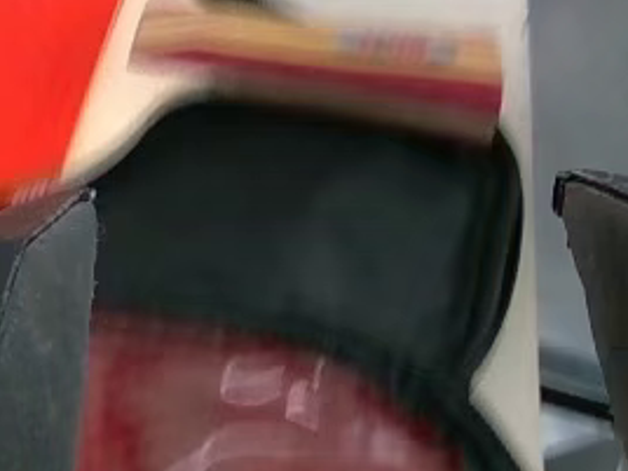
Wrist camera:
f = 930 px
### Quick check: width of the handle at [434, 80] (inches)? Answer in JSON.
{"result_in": 0.9}

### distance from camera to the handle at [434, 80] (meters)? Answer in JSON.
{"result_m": 0.238}

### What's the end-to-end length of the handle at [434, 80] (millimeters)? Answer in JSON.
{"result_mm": 97}

